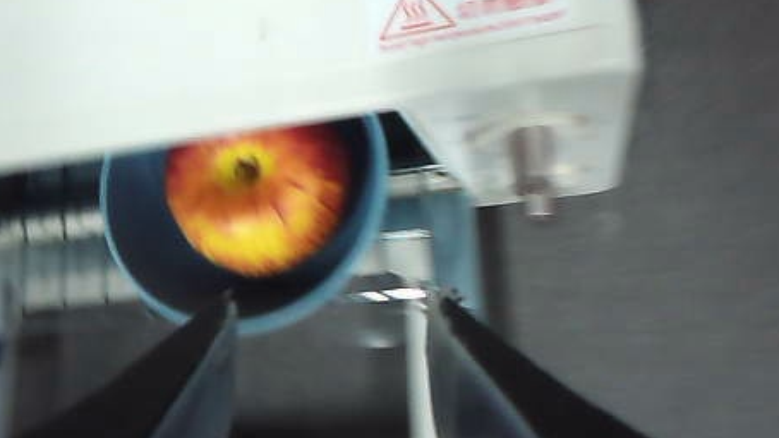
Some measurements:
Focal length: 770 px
**If I wanted my jaws lined up with the round matte blue bowl at (x=177, y=280), how far would I slide sideways? Use inches.**
2.5 inches left

**Left/right offset of the apple at (x=258, y=198) with respect to the end effector? Use inches.**
1.1 inches left

**Ignoring left-right and up-down, how far ahead of the fingers along the gripper's axis is the round matte blue bowl at (x=177, y=280)? Use inches.**
about 6.1 inches

**In the approach direction, what's the distance between the fingertips and the apple at (x=258, y=198)? Use inches.**
about 5.6 inches

